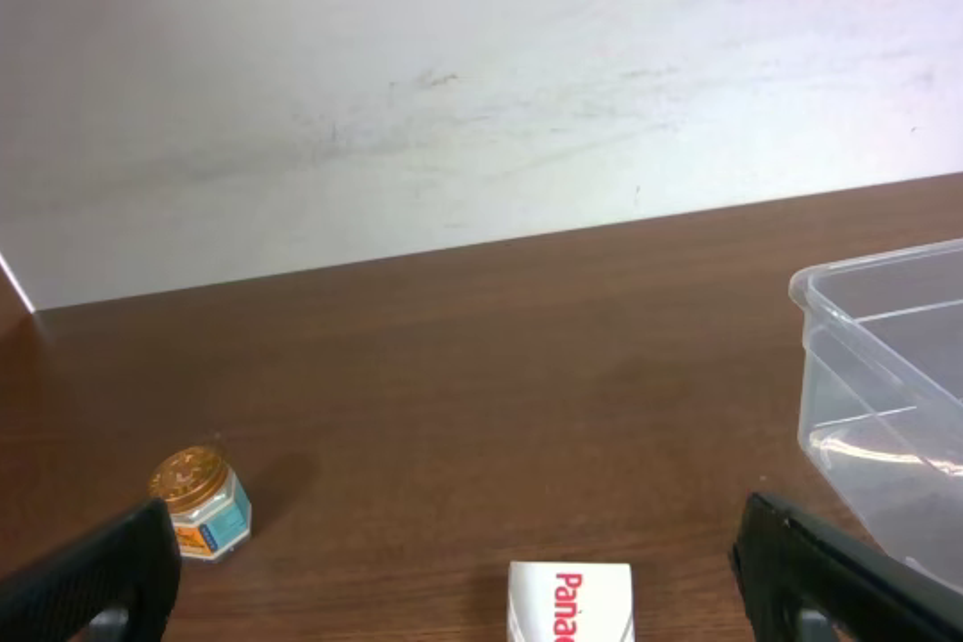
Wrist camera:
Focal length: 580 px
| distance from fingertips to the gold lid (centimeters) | 25 |
